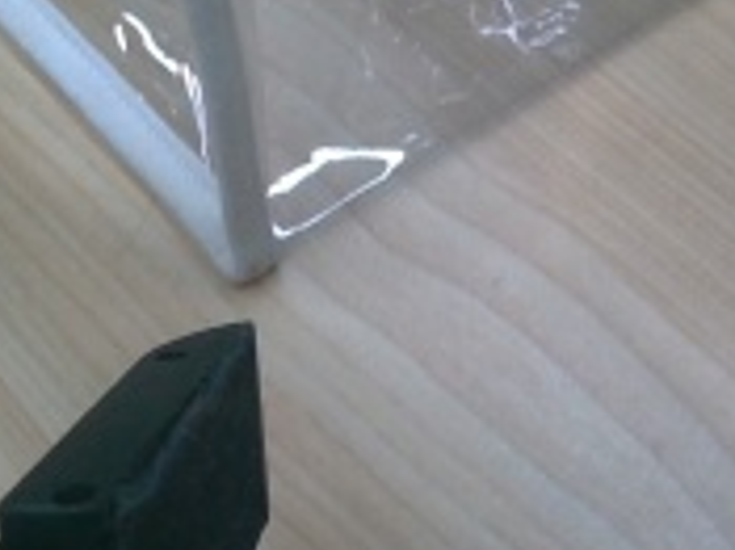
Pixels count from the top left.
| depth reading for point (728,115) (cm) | 20.5 |
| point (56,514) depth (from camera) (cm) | 6.6 |
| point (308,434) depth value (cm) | 16.4 |
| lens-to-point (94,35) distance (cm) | 20.0 |
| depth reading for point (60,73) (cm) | 19.3 |
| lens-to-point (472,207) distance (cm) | 18.9 |
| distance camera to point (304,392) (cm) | 16.8 |
